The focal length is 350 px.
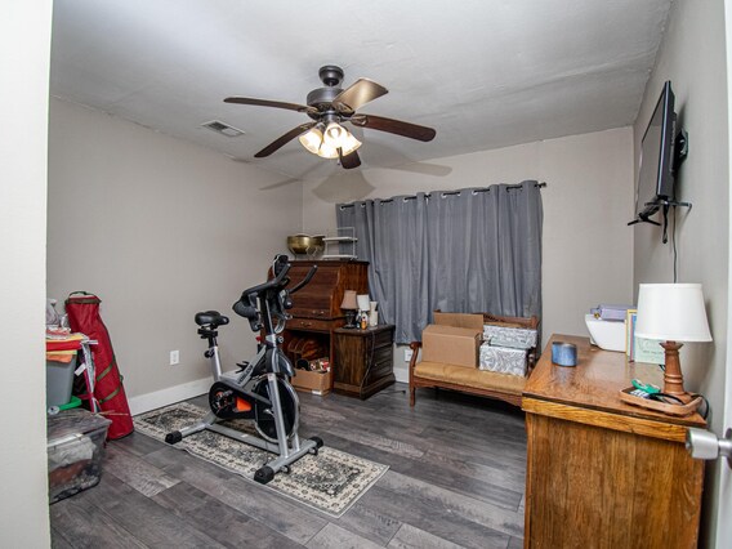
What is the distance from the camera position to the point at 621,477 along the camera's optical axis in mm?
1090

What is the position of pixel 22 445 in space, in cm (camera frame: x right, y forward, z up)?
(-86, 86, -43)

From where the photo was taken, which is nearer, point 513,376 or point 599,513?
point 599,513

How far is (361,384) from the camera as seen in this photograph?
3393mm

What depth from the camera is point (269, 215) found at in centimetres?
425

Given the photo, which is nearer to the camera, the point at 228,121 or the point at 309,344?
the point at 228,121

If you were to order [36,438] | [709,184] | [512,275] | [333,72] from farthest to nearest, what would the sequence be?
[512,275] → [333,72] → [709,184] → [36,438]

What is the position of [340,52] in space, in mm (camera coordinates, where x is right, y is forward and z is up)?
(-144, 1966, 1254)

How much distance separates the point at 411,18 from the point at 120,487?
116 inches

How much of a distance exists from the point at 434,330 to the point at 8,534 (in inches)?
115

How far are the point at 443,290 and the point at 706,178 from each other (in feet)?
8.76

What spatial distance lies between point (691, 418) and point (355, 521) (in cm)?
145

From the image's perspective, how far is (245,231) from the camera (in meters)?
3.94

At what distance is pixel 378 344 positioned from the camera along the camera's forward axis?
365cm

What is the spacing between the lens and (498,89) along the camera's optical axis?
7.91ft

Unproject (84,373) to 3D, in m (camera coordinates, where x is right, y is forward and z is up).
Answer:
(-1.95, 2.38, -0.68)

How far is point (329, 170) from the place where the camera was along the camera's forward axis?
4269 millimetres

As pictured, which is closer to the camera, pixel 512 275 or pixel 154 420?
pixel 154 420

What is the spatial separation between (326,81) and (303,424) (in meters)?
2.50

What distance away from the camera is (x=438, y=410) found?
312 centimetres

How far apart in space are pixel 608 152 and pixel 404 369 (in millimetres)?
2849

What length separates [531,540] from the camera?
1.20 m

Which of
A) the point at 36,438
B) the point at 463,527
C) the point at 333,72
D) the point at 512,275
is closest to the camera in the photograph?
the point at 36,438
